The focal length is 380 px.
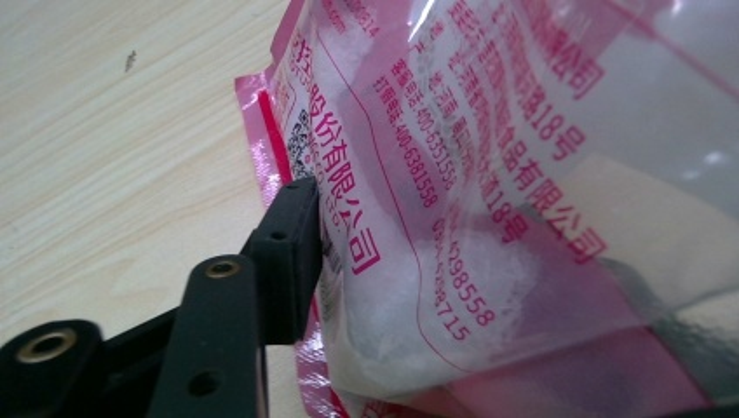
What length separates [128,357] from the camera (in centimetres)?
6.3

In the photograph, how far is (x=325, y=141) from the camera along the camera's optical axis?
9.8 centimetres

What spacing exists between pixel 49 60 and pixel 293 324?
272 millimetres

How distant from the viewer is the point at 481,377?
63mm

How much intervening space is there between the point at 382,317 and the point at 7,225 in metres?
0.21

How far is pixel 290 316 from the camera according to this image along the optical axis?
7.8cm

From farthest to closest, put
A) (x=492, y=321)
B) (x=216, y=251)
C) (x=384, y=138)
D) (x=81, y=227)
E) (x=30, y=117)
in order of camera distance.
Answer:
(x=30, y=117), (x=81, y=227), (x=216, y=251), (x=384, y=138), (x=492, y=321)

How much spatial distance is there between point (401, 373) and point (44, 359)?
56 mm

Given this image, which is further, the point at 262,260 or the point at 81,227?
the point at 81,227

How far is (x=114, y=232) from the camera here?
0.541 ft

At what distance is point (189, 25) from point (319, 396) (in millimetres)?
211

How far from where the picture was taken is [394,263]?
7.9cm

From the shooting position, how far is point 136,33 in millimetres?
223

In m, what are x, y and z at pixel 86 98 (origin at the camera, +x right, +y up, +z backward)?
(-0.159, 0.062, -0.211)

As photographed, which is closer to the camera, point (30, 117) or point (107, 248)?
point (107, 248)

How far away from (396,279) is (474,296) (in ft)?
0.06

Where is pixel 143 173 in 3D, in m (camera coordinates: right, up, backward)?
(-0.105, 0.017, -0.175)

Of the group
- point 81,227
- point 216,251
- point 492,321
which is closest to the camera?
point 492,321

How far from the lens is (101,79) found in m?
0.21

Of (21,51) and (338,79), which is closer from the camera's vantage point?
(338,79)

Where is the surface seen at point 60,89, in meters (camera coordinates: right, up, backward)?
(-0.182, 0.071, -0.221)

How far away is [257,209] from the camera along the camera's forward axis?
0.491 feet

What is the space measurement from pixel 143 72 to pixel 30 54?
10.9 cm
